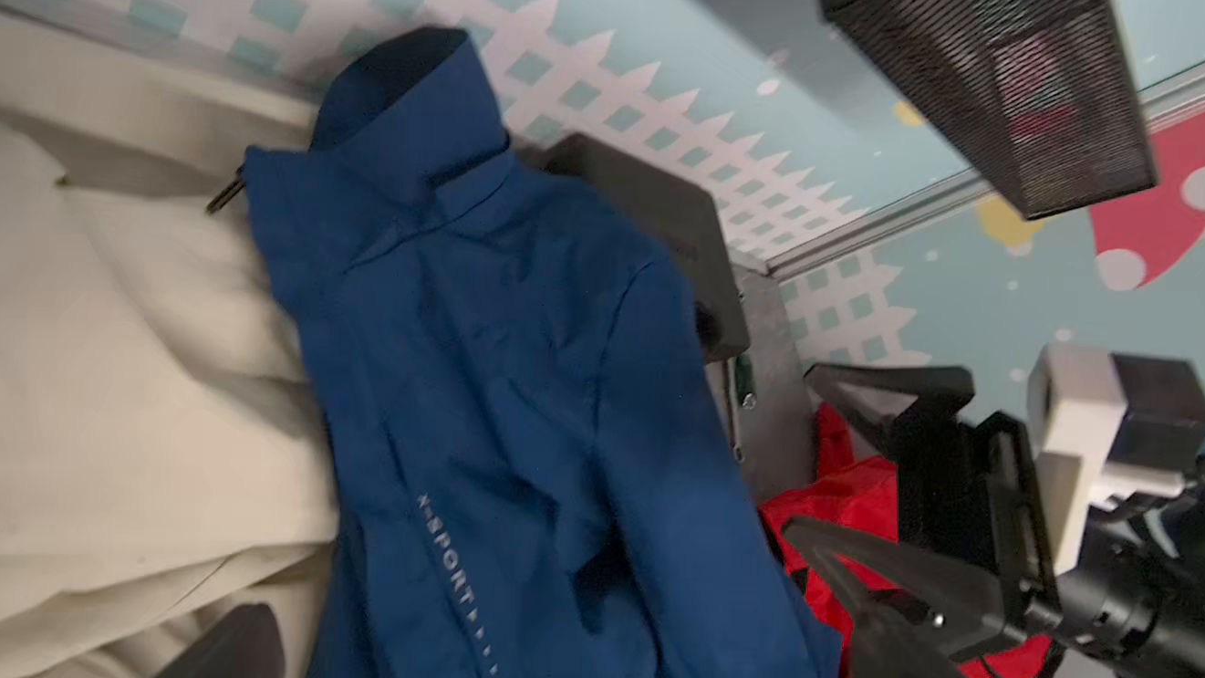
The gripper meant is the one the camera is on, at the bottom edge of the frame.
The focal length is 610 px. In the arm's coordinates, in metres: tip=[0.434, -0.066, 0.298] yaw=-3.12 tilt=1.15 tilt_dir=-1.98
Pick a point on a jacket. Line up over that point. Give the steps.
Jacket: pixel (513, 430)
Going straight down, the gripper lands at: (168, 654)
Offset right in the picture ≈ 0.140 m
Offset up in the picture ≈ 0.106 m
Picture right, in the arm's axes = (cos(yaw), sin(yaw)) = (cos(-3.12), sin(-3.12)) = (-1.000, -0.022)
Picture up, in the arm's axes = (-sin(yaw), cos(yaw)) = (0.022, -1.000)
Move = offset right × picture right + offset up × picture up = 0.140 × (-1.000, -0.022) + 0.106 × (0.022, -1.000) = (-0.138, -0.109) m
Target = tip + move = (0.434, -0.066) + (-0.138, -0.109) = (0.296, -0.175) m
Distance to move = √((-0.138)² + (-0.109)²) = 0.176 m
Lined up before the move (within 0.02 m)? 0.176 ≥ 0.02, so no
